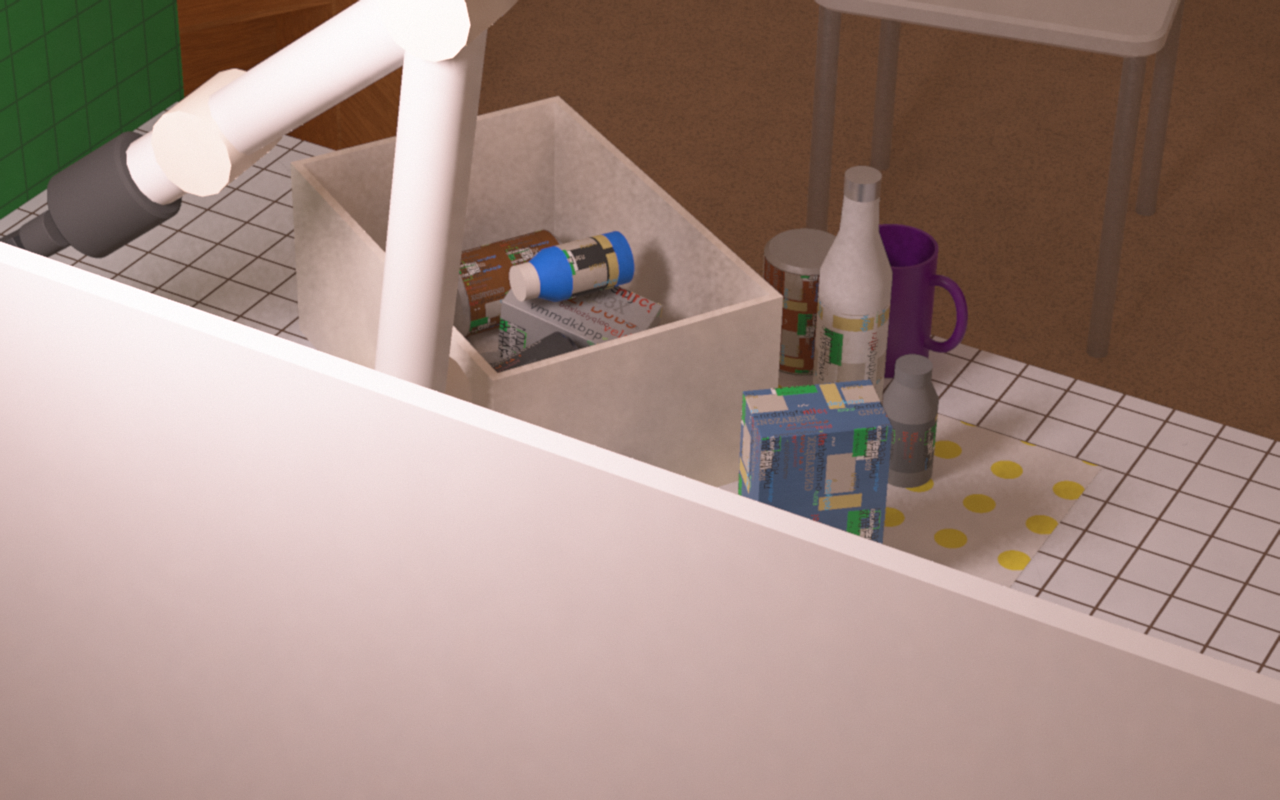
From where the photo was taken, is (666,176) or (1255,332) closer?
(1255,332)

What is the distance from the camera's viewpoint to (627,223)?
8.242 ft

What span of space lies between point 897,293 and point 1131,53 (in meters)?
1.108

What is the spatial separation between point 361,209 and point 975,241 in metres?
1.589

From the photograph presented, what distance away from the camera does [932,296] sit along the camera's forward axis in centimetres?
250.7

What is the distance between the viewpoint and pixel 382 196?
253.5 centimetres

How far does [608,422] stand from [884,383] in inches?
13.17

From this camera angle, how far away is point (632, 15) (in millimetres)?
4500

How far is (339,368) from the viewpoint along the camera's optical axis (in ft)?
6.148

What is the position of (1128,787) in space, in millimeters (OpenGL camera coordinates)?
(287, -227, -1699)

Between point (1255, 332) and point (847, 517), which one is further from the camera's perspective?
point (1255, 332)

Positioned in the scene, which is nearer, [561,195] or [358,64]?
[358,64]

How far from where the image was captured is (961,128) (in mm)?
4220

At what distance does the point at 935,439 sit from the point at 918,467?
0.028 meters

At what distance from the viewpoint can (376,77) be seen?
6.693ft

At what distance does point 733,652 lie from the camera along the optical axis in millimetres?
1807

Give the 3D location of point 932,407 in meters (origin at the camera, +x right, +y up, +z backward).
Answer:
(0.238, -0.006, -2.356)
